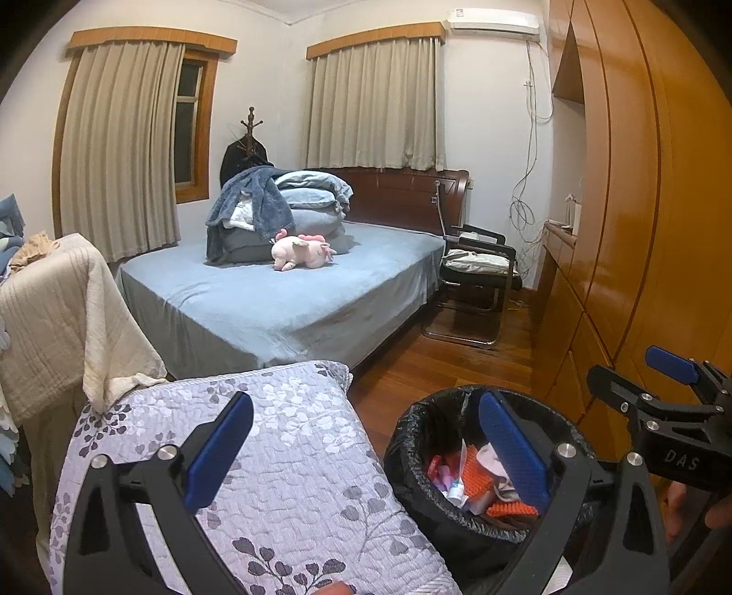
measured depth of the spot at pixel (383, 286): 4.2 feet.
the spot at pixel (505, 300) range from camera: 4.7 feet.
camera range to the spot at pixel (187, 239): 7.5 feet.
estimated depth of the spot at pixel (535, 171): 5.9 feet.
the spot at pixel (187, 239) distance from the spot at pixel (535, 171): 10.6 feet.
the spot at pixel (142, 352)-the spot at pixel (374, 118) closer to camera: The spot at pixel (142, 352).
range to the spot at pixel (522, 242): 6.7 feet.
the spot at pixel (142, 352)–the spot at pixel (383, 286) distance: 3.3 feet.
